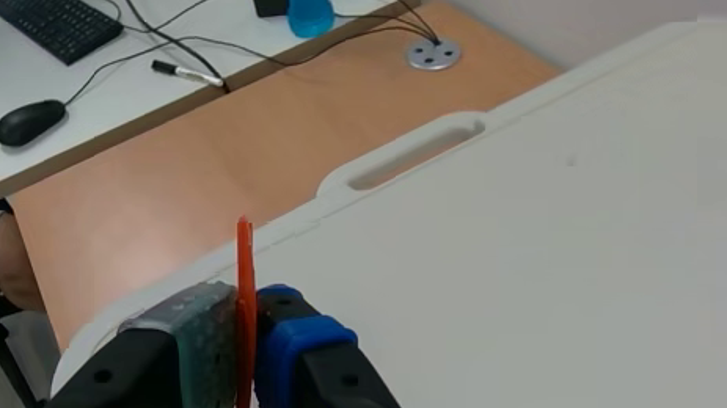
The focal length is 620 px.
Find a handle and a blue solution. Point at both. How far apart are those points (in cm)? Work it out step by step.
Handle: pixel (443, 134), depth ≈ 42.7 cm
Blue solution: pixel (311, 8), depth ≈ 89.4 cm
Offset across the image ≈ 31.9 cm
Depth offset = 89.4 - 42.7 = 46.7 cm
Distance = √(offset across the image² + depth offset²) = √(31.9² + 46.7²) = 56.6 cm
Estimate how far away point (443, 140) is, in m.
0.426
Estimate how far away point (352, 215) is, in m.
0.380
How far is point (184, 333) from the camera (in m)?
0.103
